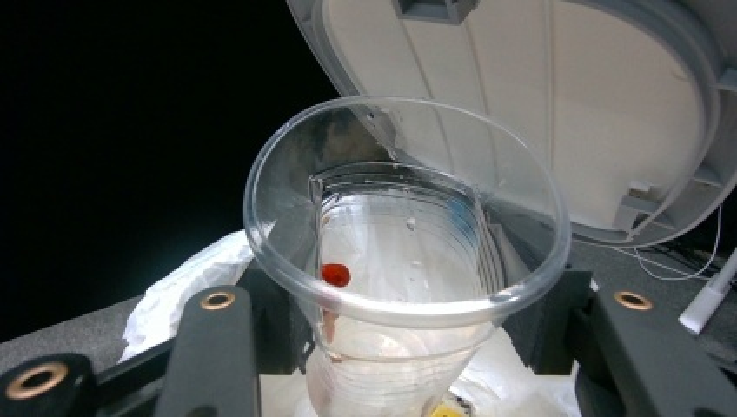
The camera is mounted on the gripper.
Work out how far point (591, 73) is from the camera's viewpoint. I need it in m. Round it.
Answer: 0.13m
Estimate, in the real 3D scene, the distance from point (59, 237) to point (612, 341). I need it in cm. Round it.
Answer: 119cm
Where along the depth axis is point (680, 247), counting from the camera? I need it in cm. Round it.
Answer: 177cm
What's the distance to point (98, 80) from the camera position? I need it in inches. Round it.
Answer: 32in
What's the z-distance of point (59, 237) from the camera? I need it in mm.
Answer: 933mm
